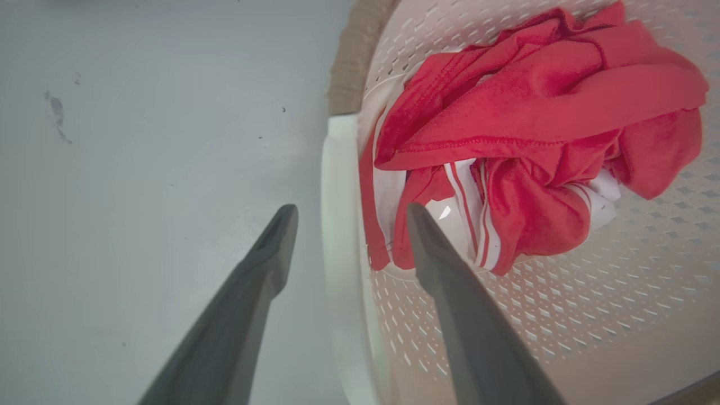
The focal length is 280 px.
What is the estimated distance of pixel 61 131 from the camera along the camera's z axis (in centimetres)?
22.5

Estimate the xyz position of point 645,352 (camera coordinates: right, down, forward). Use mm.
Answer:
(202, 113, 181)

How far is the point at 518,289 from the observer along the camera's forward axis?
0.811 feet

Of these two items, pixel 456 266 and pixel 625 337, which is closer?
pixel 456 266

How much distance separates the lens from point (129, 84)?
0.22m

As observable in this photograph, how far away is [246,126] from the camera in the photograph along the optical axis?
0.792 feet

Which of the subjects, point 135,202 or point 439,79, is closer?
point 439,79

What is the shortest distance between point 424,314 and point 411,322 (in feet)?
0.05

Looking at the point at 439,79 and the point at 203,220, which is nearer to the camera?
the point at 439,79

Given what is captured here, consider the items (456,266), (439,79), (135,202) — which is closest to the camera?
(456,266)

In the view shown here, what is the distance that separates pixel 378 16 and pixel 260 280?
0.10 m

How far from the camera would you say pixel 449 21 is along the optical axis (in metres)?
0.15

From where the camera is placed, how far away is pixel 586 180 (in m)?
0.20

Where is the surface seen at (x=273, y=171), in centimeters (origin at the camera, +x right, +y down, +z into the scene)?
(-7.9, -2.1, 25.1)

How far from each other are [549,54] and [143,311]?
0.40 meters

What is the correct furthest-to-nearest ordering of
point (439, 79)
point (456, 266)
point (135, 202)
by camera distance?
point (135, 202)
point (439, 79)
point (456, 266)

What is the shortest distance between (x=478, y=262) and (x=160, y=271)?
0.990 ft

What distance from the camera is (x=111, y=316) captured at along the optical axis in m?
0.26

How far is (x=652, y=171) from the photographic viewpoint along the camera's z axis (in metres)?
0.18

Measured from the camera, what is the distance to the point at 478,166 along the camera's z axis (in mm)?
219

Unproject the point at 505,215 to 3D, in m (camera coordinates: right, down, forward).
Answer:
(0.113, 0.017, 0.212)

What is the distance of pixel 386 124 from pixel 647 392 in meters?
0.24

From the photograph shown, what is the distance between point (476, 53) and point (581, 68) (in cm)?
6.3
